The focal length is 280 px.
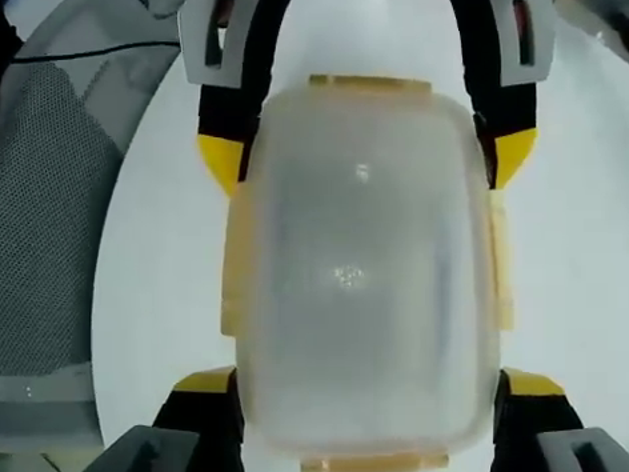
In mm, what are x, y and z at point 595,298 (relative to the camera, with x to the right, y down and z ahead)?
(237, 52, 148)

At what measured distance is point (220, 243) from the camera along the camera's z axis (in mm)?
187

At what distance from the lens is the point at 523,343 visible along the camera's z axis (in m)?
0.15

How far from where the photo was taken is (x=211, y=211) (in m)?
0.19

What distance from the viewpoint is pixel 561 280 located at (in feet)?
0.51

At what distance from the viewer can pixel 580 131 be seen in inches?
7.36

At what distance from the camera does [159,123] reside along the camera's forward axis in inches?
8.76

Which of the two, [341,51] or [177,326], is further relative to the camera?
[341,51]

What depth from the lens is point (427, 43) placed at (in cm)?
22.2

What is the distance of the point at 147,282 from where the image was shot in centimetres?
18.6

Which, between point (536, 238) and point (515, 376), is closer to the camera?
point (515, 376)

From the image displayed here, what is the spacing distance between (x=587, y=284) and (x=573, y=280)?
0.02 meters

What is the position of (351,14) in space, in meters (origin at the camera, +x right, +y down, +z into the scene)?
(0.028, -0.247, 0.241)

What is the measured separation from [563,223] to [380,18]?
27.8cm

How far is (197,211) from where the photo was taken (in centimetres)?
19.5

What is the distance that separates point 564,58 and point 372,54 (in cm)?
30.3

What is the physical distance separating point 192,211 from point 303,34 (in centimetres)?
20.3

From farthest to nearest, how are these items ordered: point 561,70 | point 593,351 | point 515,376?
1. point 561,70
2. point 593,351
3. point 515,376

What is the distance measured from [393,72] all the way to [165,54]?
0.853 feet

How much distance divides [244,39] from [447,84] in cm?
20.6

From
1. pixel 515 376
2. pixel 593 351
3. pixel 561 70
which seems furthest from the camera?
pixel 561 70

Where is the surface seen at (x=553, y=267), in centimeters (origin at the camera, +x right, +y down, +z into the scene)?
(18.2, 2.3, 16.0)

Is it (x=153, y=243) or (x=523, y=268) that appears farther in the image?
(x=153, y=243)
